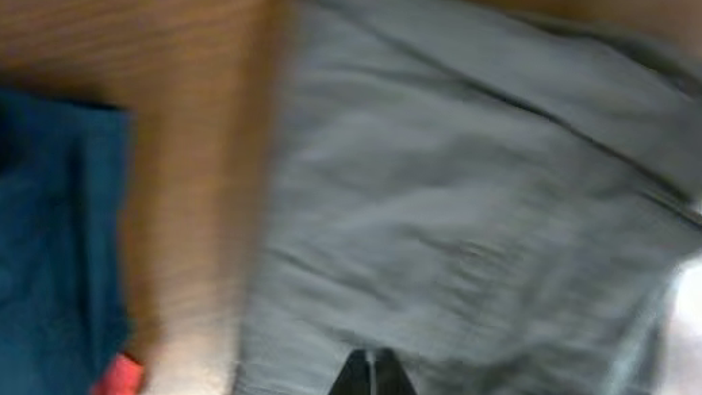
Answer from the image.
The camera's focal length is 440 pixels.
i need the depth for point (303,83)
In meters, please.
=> 0.269 meters.
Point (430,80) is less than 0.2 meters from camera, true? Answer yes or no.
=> No.
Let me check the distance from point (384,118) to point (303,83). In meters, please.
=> 0.053 meters.
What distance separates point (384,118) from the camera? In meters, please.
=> 0.270 meters.
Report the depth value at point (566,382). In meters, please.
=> 0.266 meters.
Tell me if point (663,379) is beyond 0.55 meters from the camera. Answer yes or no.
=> No.
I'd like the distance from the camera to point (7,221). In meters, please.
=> 0.218 meters.
